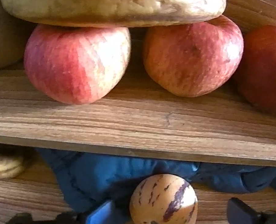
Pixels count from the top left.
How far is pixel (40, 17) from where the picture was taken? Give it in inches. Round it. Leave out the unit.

4

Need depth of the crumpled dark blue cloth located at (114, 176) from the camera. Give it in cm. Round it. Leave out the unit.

15

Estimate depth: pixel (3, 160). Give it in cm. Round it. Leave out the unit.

16

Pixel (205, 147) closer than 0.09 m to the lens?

no

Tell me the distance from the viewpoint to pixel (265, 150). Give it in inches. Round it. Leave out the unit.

6

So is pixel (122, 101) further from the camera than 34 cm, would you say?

no

